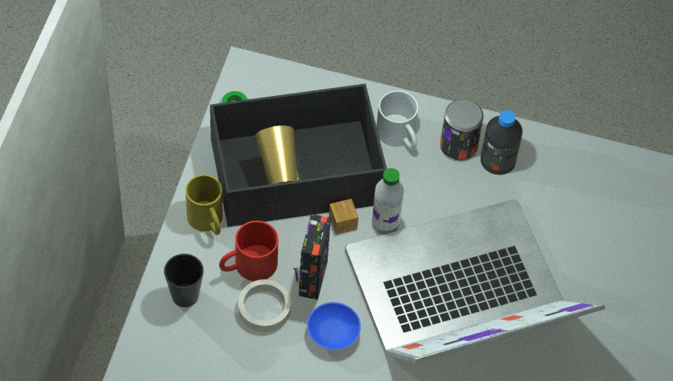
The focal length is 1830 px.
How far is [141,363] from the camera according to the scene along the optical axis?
327.5cm

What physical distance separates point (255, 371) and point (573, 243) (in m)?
0.657

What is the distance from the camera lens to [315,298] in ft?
11.015

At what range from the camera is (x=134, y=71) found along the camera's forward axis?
4739mm

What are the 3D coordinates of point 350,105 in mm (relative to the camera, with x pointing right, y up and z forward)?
(27, 165, 3523)

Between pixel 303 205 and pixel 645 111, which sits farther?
pixel 645 111

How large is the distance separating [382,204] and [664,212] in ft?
1.840

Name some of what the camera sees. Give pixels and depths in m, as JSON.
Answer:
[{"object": "can", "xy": [461, 129], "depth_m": 3.448}, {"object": "mug", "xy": [204, 203], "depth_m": 3.457}]

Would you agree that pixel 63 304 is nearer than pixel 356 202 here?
No

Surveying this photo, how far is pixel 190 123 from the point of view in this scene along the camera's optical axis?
15.288 feet

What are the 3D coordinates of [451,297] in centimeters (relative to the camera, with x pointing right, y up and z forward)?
(21.1, -19.6, 336.0)

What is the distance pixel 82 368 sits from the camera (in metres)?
4.274

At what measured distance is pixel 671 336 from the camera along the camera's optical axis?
10.994 feet

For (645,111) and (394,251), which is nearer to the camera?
(394,251)

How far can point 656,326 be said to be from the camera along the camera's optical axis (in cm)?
336.0

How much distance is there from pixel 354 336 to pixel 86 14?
860 mm

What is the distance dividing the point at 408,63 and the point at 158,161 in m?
0.716

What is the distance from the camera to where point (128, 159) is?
15.066ft
